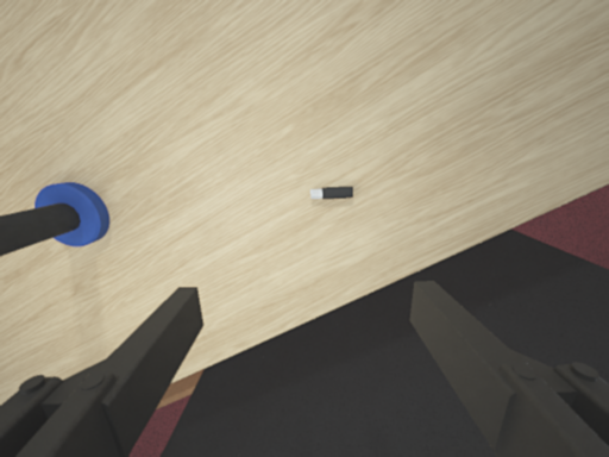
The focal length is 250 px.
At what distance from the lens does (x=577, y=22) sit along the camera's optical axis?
0.876ft

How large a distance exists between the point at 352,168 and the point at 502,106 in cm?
18.6

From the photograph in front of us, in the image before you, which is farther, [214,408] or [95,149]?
[214,408]

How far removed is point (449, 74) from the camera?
28.7cm

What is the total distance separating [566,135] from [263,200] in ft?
1.255

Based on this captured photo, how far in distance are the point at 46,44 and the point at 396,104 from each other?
0.420 m

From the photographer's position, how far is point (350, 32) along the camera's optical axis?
0.913ft

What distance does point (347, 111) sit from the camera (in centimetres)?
30.3

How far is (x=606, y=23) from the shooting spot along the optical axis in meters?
0.266

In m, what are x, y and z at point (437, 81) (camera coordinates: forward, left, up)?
(0.289, -0.154, 0.171)

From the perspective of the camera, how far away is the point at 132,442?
68 millimetres

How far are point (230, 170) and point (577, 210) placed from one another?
168.2 centimetres

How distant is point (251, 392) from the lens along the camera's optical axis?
2.728 ft

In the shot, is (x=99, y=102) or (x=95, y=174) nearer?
(x=99, y=102)

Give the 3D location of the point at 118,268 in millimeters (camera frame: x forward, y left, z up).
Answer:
(384, 286, -61)

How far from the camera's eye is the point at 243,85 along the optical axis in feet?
0.980

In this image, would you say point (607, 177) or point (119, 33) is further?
point (607, 177)

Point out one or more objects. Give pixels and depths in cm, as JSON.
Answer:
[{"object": "plug", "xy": [332, 193], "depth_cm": 32.1}]
